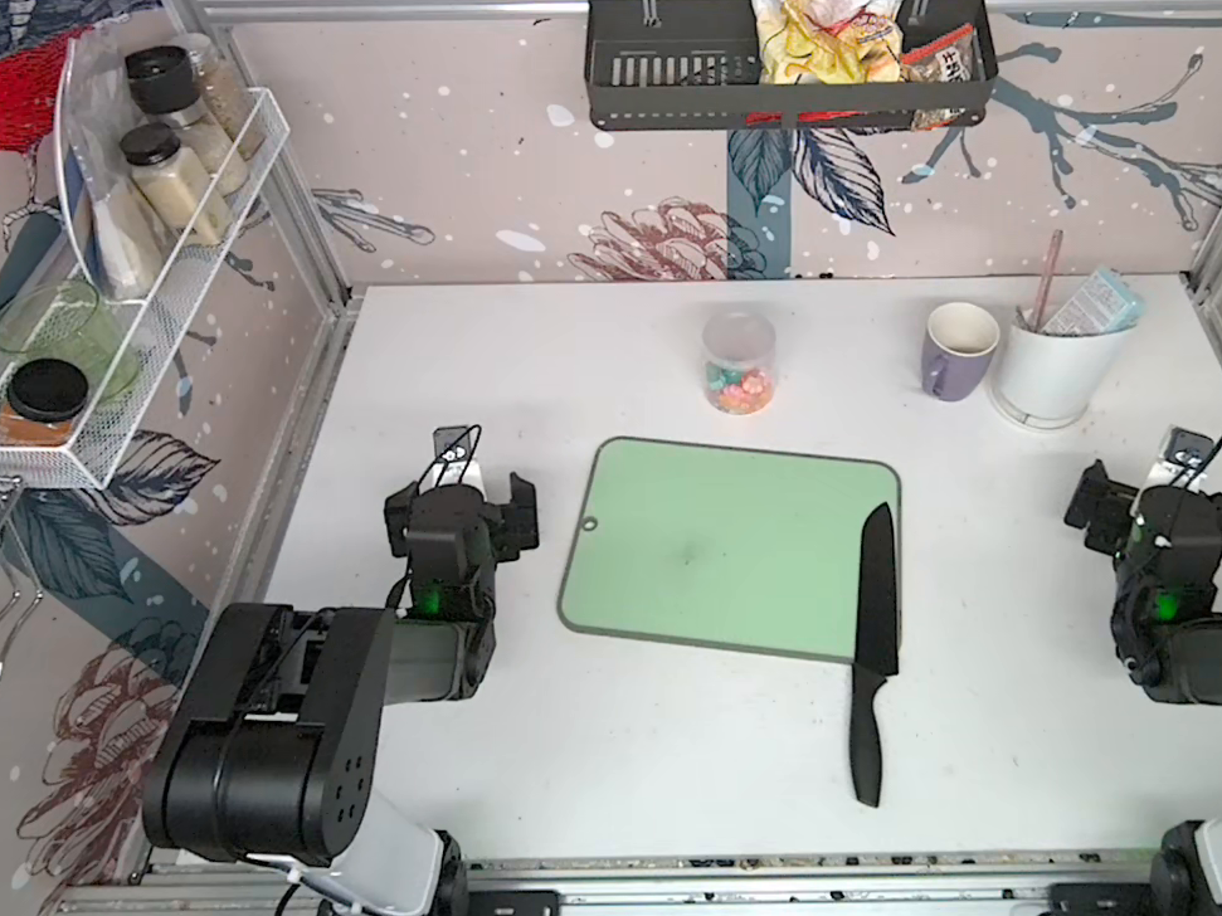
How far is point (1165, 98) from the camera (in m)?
1.098
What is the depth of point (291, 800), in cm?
44.5
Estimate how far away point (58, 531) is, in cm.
78.6
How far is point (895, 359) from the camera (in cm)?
114.8
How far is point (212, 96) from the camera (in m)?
0.854
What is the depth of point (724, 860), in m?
0.803
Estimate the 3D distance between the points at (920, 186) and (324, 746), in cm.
95.3
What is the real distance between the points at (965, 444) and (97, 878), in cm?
94.9
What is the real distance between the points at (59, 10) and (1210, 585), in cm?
107.4
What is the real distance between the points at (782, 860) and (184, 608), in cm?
65.6
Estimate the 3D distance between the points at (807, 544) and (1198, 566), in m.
0.388
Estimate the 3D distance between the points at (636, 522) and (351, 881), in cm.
48.9
